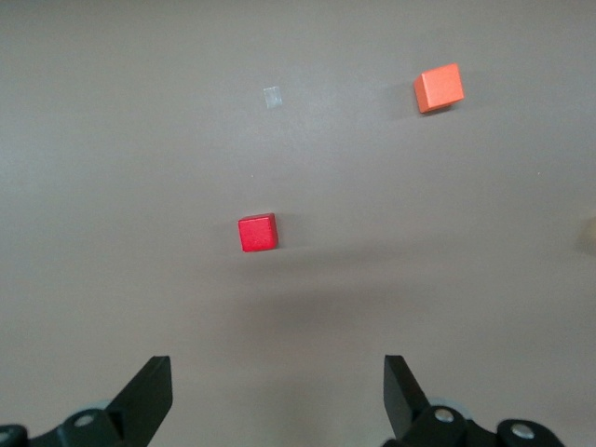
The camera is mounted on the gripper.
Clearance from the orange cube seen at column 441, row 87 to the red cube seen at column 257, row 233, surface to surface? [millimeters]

266 millimetres

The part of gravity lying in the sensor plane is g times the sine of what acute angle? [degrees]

9 deg

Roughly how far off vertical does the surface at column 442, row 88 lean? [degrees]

89 deg

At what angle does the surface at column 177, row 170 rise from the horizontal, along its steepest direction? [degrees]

0 deg

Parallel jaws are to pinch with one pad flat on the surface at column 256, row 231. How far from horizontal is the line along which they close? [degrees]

87 deg

